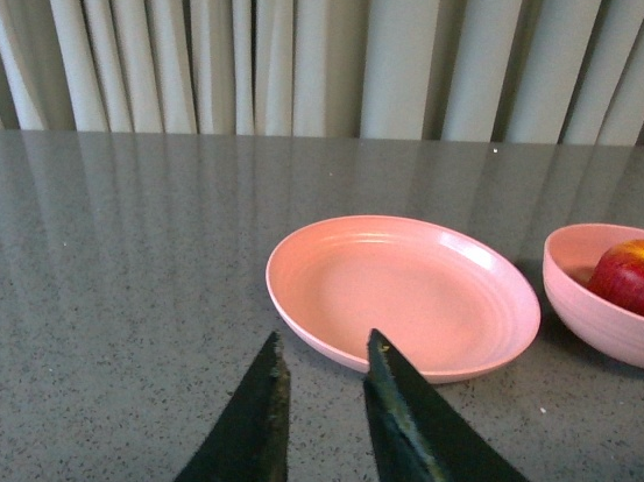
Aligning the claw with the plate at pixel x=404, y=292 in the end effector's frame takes 94 mm right and 150 mm down.
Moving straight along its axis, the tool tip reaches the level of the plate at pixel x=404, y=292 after 217 mm.
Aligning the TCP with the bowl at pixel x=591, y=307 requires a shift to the right.
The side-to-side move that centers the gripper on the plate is 94 mm right.
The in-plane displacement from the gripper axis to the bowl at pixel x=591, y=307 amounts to 185 mm right and 108 mm down.
